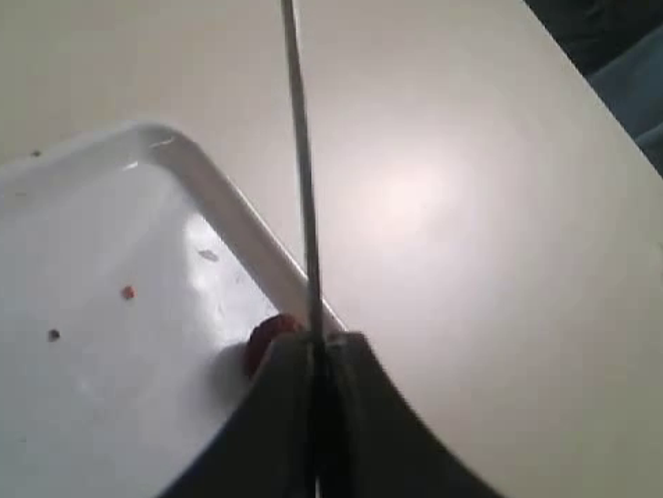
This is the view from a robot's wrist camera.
Of the two, pixel 424,373 and pixel 245,358, which is closest to the camera?
[A] pixel 245,358 [B] pixel 424,373
Answer:
[A]
Of the two, pixel 499,56 and pixel 321,373, which is closest to the camera?
[A] pixel 321,373 [B] pixel 499,56
Answer:
[A]
Of the two, pixel 409,483 and pixel 566,413, which is closest to the camera?
[A] pixel 566,413 [B] pixel 409,483
Answer:
[B]
Depth estimate for pixel 562,175, please.
[A] 89.6 centimetres [B] 134.1 centimetres [C] 200.8 centimetres [D] 59.8 centimetres
Answer:
[D]
If I drew a straight line from pixel 409,483 to pixel 424,373, how long would it be?
[A] 120.5 centimetres [B] 247.8 centimetres [C] 58.6 centimetres [D] 28.5 centimetres
Answer:
[D]
